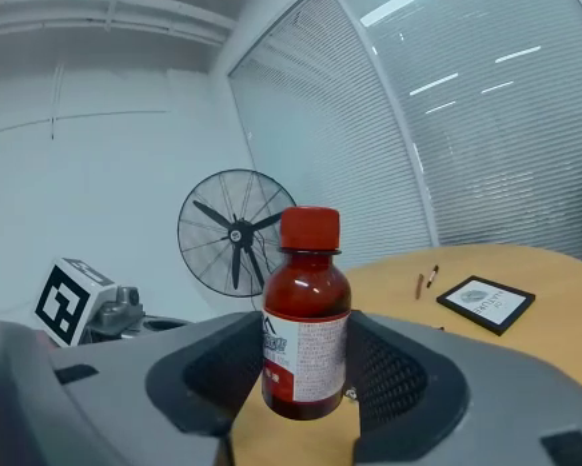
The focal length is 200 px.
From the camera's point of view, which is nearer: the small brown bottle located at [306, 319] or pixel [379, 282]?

the small brown bottle located at [306, 319]

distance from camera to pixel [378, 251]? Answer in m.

1.057 m

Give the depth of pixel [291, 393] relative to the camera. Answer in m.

0.094 m

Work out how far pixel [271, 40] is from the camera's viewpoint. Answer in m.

1.055 m

